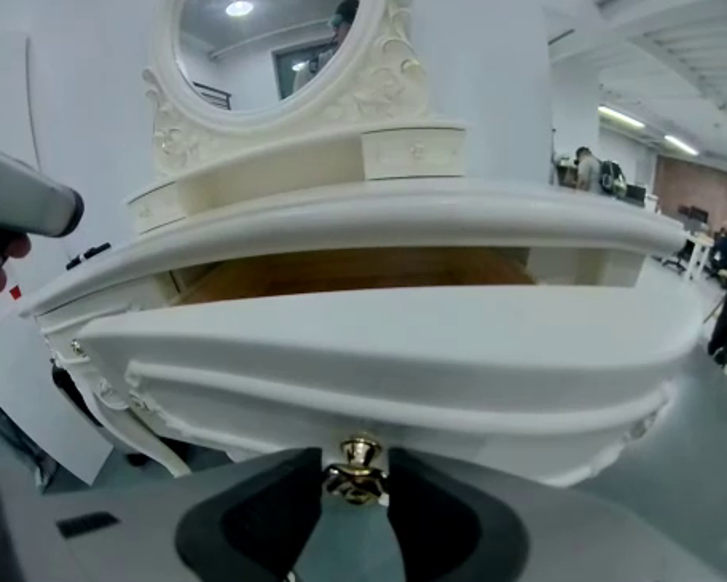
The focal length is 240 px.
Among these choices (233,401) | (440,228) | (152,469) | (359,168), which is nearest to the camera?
(233,401)

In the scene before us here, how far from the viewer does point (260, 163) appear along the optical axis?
460 mm

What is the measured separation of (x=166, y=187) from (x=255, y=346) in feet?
1.770

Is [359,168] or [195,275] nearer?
[195,275]

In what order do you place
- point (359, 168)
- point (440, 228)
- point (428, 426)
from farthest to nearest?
point (359, 168), point (440, 228), point (428, 426)

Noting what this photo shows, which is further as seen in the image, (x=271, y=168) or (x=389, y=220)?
(x=271, y=168)

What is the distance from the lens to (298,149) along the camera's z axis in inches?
15.35

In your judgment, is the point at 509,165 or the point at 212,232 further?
the point at 509,165

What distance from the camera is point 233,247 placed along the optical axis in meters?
0.150

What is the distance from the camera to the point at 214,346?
0.090 m

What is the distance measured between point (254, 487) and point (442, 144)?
450mm

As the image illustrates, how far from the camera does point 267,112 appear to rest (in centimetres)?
43.5

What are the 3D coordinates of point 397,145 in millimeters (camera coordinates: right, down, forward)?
(54, -233, 362)

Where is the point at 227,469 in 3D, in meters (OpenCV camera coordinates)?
(-0.049, 0.062, 0.064)

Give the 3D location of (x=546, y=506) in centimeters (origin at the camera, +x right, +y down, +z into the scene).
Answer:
(5.1, 5.6, 4.0)

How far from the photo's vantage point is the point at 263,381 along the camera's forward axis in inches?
3.57

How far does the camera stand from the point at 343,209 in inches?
5.07

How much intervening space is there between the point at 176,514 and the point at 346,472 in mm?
70

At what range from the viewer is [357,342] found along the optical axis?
0.253 feet

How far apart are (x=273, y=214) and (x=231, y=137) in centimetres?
49.3

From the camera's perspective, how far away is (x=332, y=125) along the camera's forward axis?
1.475 feet

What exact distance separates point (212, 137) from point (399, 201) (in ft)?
1.892

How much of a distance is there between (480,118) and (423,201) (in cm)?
52.1
